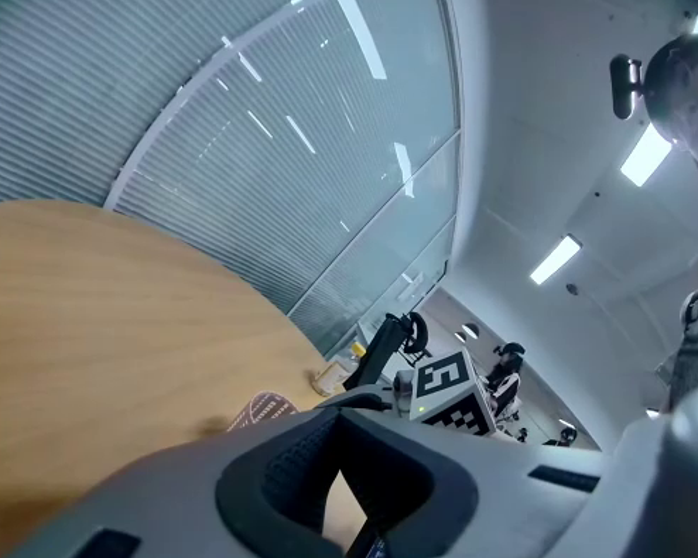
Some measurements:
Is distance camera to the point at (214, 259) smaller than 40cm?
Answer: No
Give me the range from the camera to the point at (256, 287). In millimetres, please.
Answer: 1059mm
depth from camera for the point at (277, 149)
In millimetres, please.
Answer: 720mm
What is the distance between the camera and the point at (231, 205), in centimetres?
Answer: 73cm
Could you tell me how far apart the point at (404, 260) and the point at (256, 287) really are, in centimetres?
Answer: 155cm
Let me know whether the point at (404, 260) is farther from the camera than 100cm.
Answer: Yes
